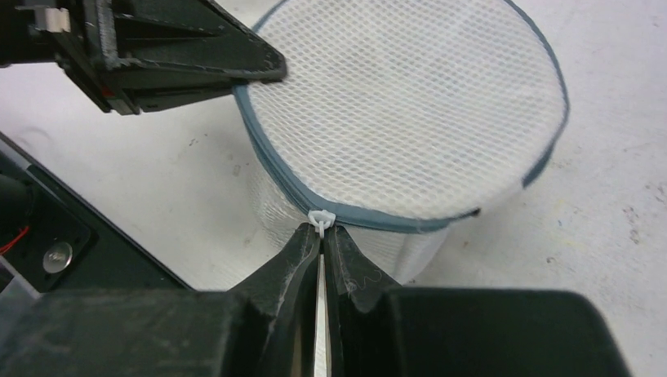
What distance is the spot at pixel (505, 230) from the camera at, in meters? approx. 0.282 m
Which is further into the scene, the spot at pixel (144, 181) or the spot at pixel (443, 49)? the spot at pixel (144, 181)
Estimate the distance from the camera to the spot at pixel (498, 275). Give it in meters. approx. 0.272 m
